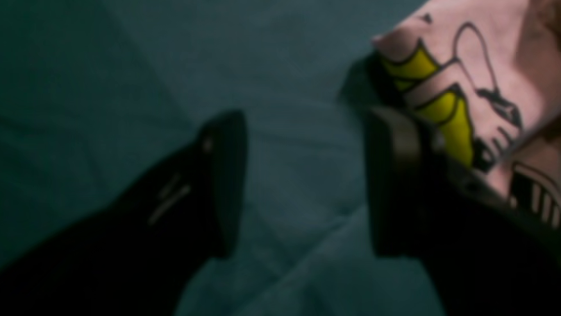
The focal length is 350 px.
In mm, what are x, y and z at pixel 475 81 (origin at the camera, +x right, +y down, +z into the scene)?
(112, -44, 190)

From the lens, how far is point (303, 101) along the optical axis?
0.594ft

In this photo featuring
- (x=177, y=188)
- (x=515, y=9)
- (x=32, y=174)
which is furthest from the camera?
(x=515, y=9)

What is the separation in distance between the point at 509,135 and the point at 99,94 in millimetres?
211

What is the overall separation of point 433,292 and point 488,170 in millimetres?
77

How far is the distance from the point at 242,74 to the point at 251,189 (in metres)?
0.056

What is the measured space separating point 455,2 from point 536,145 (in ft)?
0.361

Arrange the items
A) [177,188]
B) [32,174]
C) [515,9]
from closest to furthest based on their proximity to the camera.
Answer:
1. [177,188]
2. [32,174]
3. [515,9]

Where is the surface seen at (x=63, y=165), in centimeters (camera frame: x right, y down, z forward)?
(-8.9, 0.3, 15.4)

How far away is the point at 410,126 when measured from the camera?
0.085 metres

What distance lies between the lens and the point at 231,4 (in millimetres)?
174

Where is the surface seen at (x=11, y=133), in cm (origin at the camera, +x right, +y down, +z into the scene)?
(-10.6, -1.0, 15.0)

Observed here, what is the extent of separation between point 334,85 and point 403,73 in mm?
38

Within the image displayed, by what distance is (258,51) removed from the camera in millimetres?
177

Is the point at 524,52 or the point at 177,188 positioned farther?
the point at 524,52

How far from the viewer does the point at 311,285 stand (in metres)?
0.176

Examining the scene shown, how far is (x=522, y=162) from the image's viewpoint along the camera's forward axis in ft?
0.687

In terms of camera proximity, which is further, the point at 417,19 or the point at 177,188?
the point at 417,19

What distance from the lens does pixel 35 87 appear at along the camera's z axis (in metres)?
0.153

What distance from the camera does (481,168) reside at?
18.5cm

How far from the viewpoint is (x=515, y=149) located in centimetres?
20.6

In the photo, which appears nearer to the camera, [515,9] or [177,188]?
[177,188]

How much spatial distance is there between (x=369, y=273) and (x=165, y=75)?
143mm
